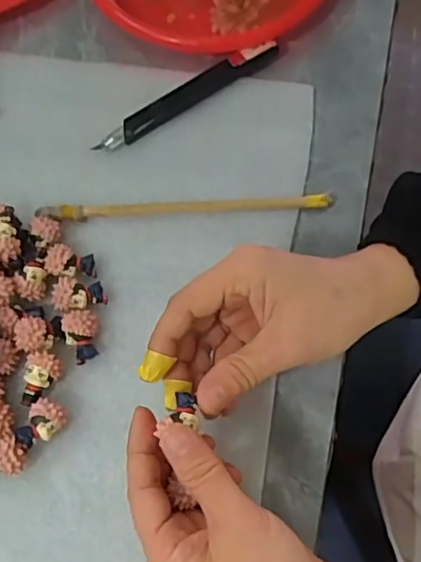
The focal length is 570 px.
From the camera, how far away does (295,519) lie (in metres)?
0.302

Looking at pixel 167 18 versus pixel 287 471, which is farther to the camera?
pixel 167 18

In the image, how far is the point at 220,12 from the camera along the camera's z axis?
43.1 centimetres

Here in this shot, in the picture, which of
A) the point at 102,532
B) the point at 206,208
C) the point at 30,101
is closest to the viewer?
the point at 102,532

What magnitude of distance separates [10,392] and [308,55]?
30.1cm

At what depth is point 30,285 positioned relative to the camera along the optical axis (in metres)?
0.331

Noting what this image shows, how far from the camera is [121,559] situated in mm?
290

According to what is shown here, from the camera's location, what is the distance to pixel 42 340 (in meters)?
0.314

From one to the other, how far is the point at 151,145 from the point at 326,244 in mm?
129

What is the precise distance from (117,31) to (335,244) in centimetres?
21.9

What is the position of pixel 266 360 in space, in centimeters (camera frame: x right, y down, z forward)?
(2.6, 3.8, 27.3)

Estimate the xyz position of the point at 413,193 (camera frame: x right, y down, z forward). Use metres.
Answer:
(0.111, -0.047, 0.326)

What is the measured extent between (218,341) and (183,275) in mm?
59

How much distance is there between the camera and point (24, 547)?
292 millimetres

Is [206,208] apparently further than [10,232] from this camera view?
Yes

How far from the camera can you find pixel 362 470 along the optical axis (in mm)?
485

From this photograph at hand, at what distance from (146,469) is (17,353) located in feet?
0.365

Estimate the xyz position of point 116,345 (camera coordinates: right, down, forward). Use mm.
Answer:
(-56, 38, 333)

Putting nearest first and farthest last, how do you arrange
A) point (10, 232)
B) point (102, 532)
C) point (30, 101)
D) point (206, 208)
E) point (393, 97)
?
point (102, 532), point (10, 232), point (206, 208), point (30, 101), point (393, 97)

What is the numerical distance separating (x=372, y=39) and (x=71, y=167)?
0.231 m

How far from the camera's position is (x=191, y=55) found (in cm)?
40.3

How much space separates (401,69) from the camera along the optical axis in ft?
3.269

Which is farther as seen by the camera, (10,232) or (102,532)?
(10,232)
